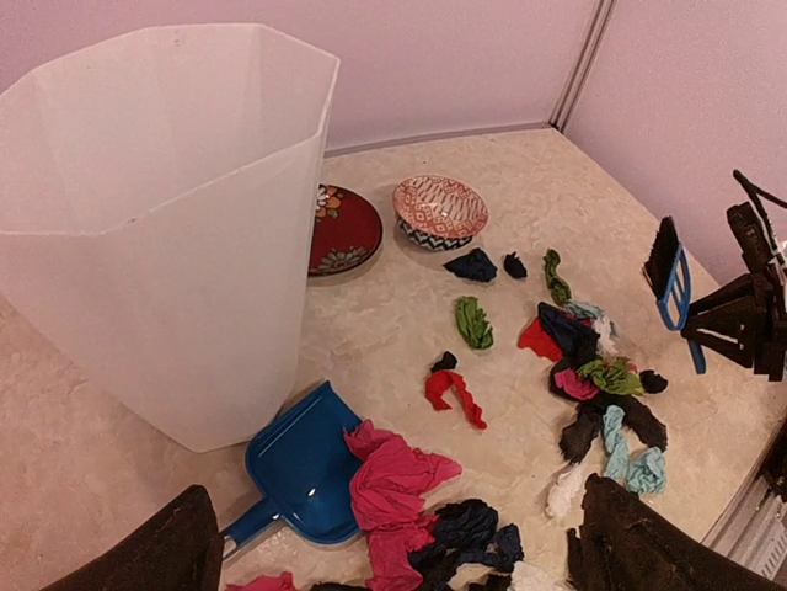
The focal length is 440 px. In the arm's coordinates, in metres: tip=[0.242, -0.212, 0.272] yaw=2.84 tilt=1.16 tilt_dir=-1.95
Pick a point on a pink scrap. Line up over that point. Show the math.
Pink scrap: at (397, 473)
Where the gripper would land: (345, 573)
Error right in the picture ≈ 0.038 m
Error up in the picture ≈ 0.082 m
Picture right, in the arm's axes = (cos(yaw), sin(yaw)) = (cos(2.84), sin(2.84)) = (-0.955, 0.297)
Picture up, in the arm's axes = (-sin(yaw), cos(yaw)) = (-0.297, -0.955)
Move = error right × picture right + error up × picture up = 0.038 × (-0.955, 0.297) + 0.082 × (-0.297, -0.955) = (-0.061, -0.067) m
Target = tip + move = (0.242, -0.212) + (-0.061, -0.067) = (0.181, -0.279) m
Distance to move = √((-0.061)² + (-0.067)²) = 0.091 m
Lined up to begin with (within 0.02 m)? 0.091 ≥ 0.02, so no
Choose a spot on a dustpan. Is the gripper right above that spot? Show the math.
Dustpan: at (301, 467)
Where the gripper would land: (345, 573)
Error right in the picture ≈ -0.040 m
Error up in the picture ≈ 0.090 m
Picture right, in the arm's axes = (cos(yaw), sin(yaw)) = (cos(2.84), sin(2.84)) = (-0.955, 0.297)
Picture up, in the arm's axes = (-sin(yaw), cos(yaw)) = (-0.297, -0.955)
Move = error right × picture right + error up × picture up = -0.040 × (-0.955, 0.297) + 0.090 × (-0.297, -0.955) = (0.011, -0.098) m
Target = tip + move = (0.242, -0.212) + (0.011, -0.098) = (0.253, -0.310) m
Distance to move = √(0.011² + (-0.098)²) = 0.099 m
Lined up (within 0.02 m)? 0.099 ≥ 0.02, so no
